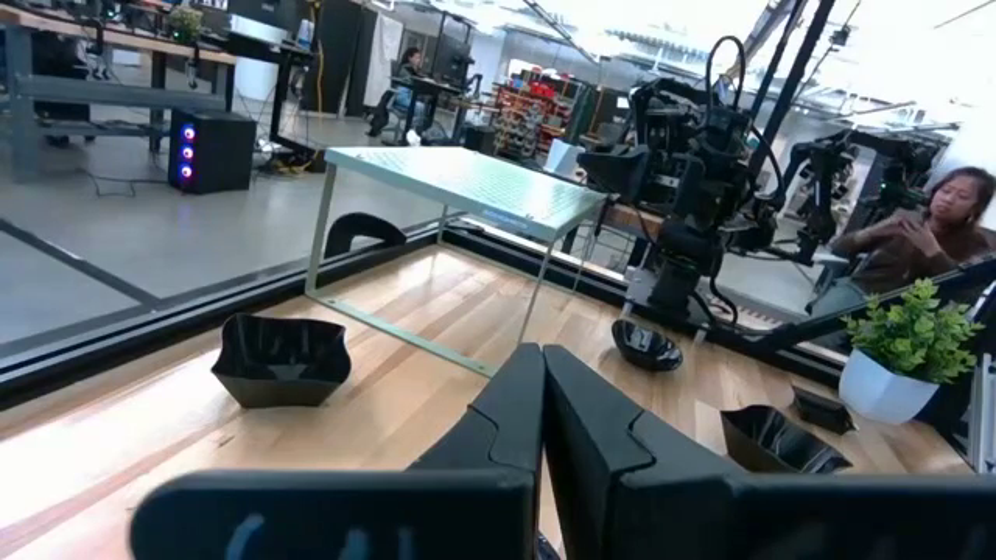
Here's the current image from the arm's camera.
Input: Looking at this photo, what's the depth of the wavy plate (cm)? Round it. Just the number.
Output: 40
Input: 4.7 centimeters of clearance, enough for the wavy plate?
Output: No
